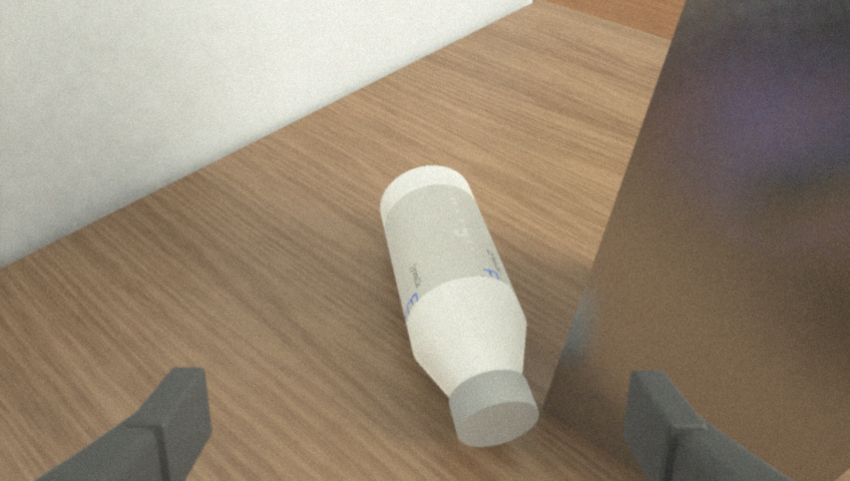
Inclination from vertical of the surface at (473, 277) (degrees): 85
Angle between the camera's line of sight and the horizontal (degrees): 43
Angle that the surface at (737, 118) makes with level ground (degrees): 90
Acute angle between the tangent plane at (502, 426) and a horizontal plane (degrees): 90
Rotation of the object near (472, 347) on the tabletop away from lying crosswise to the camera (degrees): 78
